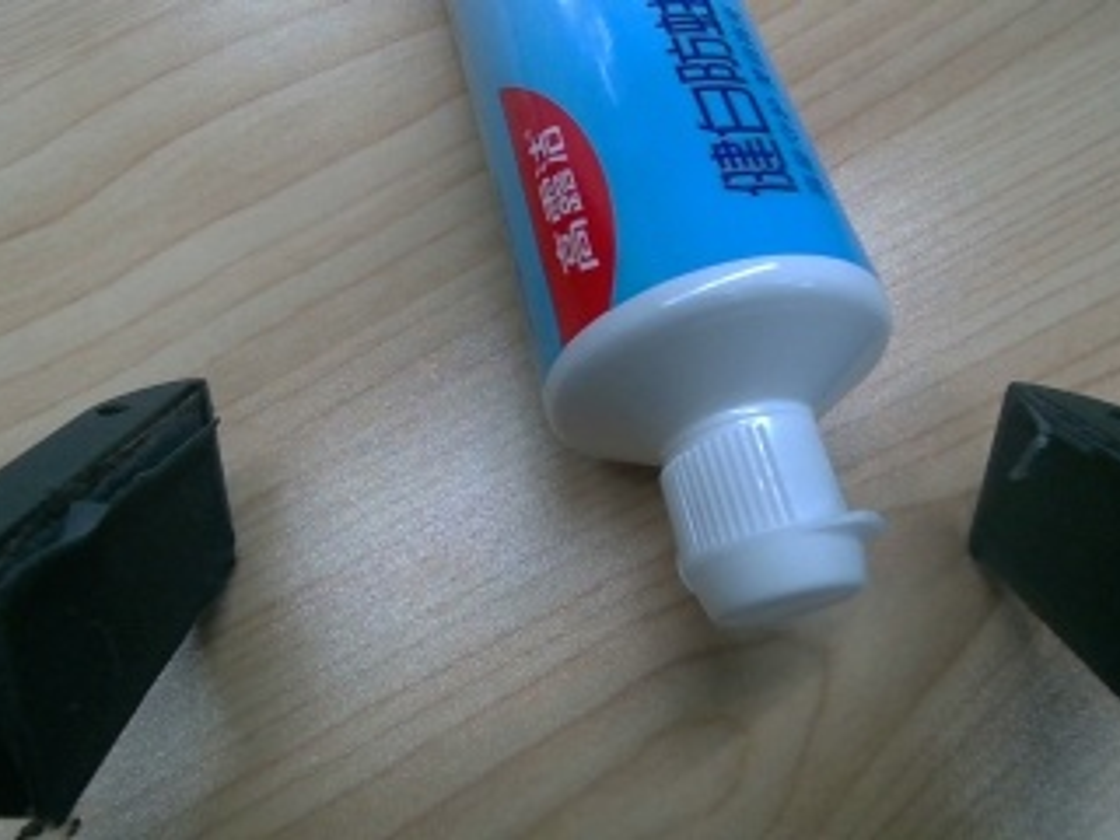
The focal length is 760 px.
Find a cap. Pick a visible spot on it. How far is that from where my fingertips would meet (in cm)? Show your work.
Where the fingertips would meet: at (621, 433), depth ≈ 11.2 cm
Cap: at (771, 537), depth ≈ 6.9 cm
Forward = object depth - fingertip depth = 6.9 - 11.2 = -4.3 cm
Right of the fingertips ≈ 1.0 cm
Down from the fingertips ≈ 0.9 cm
Total distance = √(forward² + right² + down²) = √((-4.3)² + 1.0² + 0.9²) = 4.5 cm
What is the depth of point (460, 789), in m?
0.085
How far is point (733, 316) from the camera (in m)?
0.069
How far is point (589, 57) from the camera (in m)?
0.084
